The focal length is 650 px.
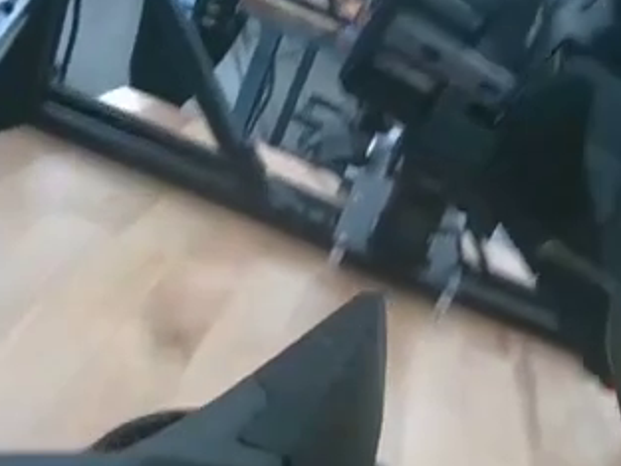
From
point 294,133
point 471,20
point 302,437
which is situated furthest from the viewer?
point 294,133

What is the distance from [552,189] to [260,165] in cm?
42.4

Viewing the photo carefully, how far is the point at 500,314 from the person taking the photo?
0.597 meters

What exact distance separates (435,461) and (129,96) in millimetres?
513

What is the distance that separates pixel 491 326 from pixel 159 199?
1.025ft

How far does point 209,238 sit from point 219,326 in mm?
114

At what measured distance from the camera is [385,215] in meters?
0.591

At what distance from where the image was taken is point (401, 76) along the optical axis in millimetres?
214

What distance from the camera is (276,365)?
81mm

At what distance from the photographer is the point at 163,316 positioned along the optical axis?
44.3cm

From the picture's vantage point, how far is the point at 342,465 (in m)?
0.081

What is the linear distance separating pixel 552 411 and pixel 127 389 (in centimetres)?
32.0

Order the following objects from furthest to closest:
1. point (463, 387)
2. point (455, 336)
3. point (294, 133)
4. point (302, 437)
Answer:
1. point (294, 133)
2. point (455, 336)
3. point (463, 387)
4. point (302, 437)

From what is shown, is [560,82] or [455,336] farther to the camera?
[455,336]

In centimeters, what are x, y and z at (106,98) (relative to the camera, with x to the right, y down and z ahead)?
(-19.9, -13.5, 69.1)

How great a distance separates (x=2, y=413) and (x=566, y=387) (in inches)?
16.49

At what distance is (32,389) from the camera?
1.168 feet

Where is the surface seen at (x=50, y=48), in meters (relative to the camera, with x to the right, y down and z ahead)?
(-0.213, -0.154, 0.584)

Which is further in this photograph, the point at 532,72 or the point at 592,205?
the point at 532,72

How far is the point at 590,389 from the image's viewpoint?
1.801ft

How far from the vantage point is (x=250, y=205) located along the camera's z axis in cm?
60.0

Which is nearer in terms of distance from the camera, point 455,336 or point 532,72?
point 532,72

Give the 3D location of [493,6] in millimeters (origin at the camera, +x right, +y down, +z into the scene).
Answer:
(57, -71, 197)
